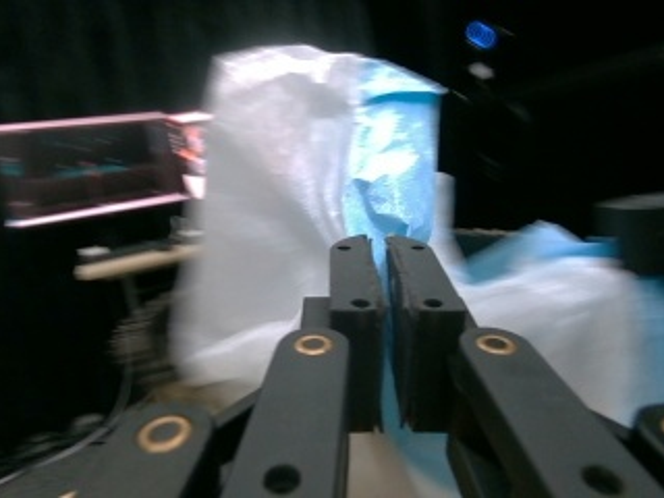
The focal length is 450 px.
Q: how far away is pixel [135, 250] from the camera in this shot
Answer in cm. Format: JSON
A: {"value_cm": 156.9}
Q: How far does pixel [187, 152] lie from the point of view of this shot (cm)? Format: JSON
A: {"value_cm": 178.7}
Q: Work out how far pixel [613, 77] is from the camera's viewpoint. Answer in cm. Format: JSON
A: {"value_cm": 103.8}
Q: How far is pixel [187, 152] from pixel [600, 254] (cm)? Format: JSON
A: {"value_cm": 179.9}
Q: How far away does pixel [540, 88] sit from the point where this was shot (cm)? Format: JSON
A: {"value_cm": 121.3}
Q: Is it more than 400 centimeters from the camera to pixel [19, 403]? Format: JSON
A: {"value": false}
